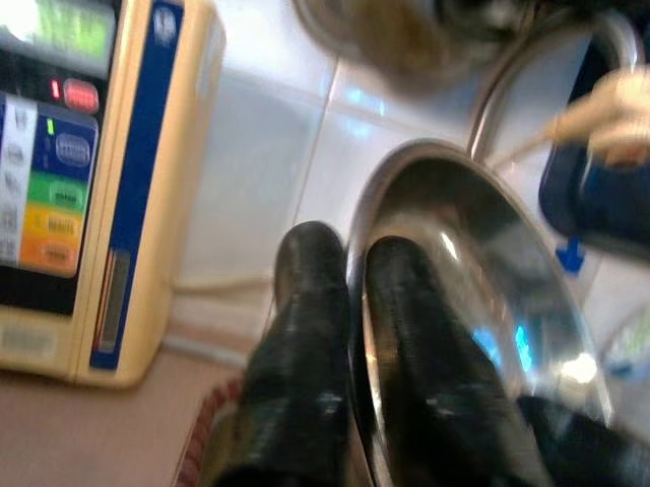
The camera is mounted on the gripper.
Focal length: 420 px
How far is point (x=91, y=203) from me, looking through this camera? No need to be exact.

26 cm

How far is point (x=466, y=288) from me, looking through this camera? No need to be exact.

20 cm

How far is point (x=583, y=418) from me, looking through this camera? No need to be exact.

17 cm

How far is point (x=358, y=52) from me, looking through this camera? No need to be exact.

42 cm

How far is point (x=269, y=152) from me, looking through this camera? No need to be exact.

44 cm

How far is point (x=313, y=296) from me, looking through this camera? No need to be exact.

7 cm

How far away does point (x=472, y=72) sit from the point where this was shot? No need to be exact.

38 cm

Now find how far point (x=269, y=152) is from point (x=91, y=203). No need to be exact.

21 cm

